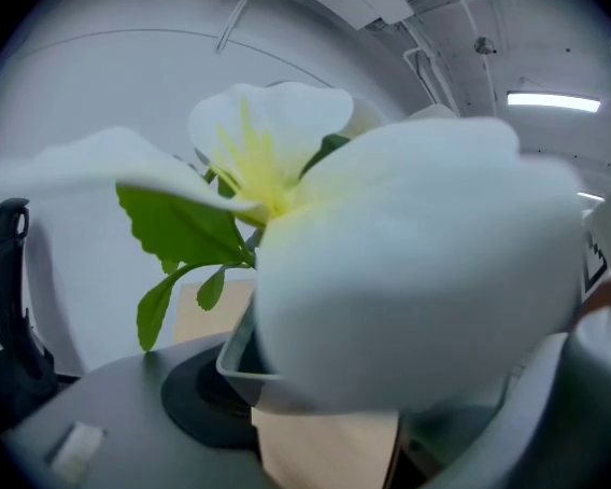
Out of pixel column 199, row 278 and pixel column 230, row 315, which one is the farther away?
Pixel column 199, row 278.
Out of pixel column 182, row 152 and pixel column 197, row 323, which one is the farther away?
Pixel column 182, row 152.
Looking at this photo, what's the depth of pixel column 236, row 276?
~81.8 cm.
